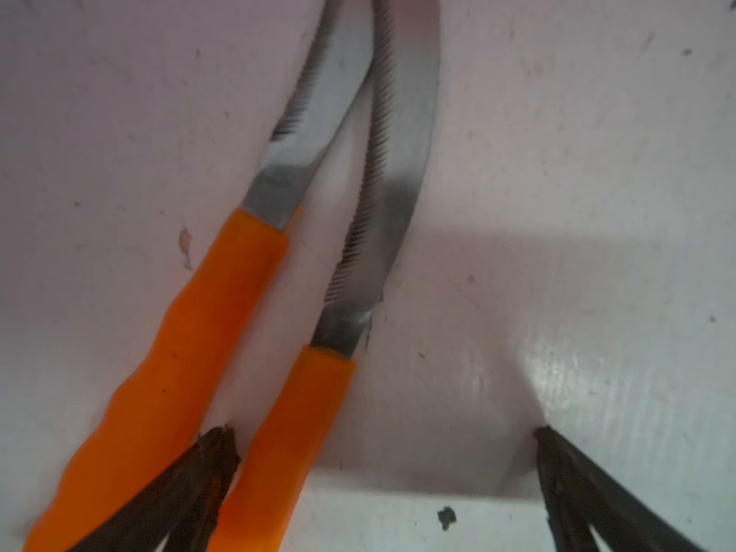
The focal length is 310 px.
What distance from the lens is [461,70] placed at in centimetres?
7.4

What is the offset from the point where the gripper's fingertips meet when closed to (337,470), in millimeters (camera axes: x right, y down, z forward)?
(-12, 9, 4)

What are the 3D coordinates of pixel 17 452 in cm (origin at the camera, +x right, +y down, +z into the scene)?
(-11.6, 5.5, 10.6)

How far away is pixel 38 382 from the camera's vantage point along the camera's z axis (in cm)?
10.0

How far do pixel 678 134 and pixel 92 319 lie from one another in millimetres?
166

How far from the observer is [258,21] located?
7.5cm

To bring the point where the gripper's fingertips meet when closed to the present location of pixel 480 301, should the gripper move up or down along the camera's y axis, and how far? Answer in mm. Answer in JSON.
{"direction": "up", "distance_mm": 42}

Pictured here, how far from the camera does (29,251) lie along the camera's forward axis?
91 mm

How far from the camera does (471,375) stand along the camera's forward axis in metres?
0.091

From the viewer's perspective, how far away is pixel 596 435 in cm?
9.2

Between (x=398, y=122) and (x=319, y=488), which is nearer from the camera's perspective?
(x=398, y=122)

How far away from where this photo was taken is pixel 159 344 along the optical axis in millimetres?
84

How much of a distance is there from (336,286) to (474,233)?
3.9 centimetres

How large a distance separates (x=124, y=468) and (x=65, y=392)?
35mm

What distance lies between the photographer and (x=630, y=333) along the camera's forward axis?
0.278ft

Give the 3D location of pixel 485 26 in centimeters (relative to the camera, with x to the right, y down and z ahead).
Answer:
(2.8, -5.5, 7.2)

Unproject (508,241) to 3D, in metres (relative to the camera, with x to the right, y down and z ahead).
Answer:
(0.038, -0.009, 0.082)

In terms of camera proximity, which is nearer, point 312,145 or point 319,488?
point 312,145

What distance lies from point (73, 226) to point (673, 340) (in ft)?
0.561

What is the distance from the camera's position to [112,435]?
3.45 inches

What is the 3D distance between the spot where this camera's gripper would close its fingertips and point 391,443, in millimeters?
5

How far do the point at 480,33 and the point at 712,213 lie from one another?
0.073 meters

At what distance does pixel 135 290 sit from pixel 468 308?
0.096m

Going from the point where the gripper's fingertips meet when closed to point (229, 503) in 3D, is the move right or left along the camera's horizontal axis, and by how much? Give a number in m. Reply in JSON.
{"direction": "left", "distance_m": 0.042}
